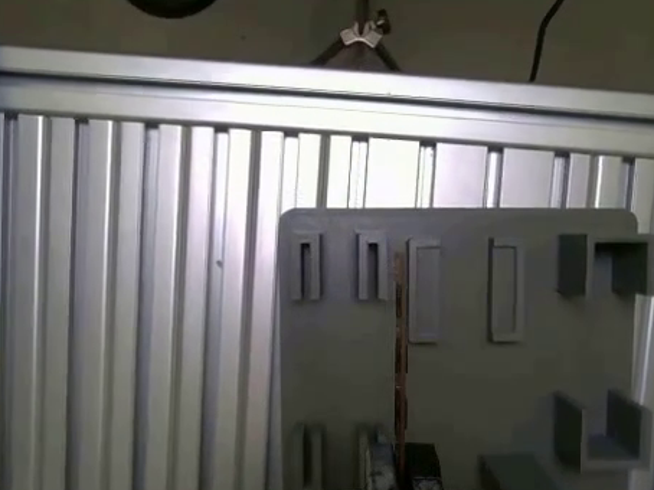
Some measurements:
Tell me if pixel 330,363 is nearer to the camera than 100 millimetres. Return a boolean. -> False
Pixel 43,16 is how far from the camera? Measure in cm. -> 114.9 centimetres.
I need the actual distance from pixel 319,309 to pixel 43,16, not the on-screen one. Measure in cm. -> 109.7 centimetres.
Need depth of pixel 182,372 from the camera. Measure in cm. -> 33.2 centimetres.
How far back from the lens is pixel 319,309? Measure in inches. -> 12.7 inches.
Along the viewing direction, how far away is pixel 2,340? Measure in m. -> 0.334 metres.
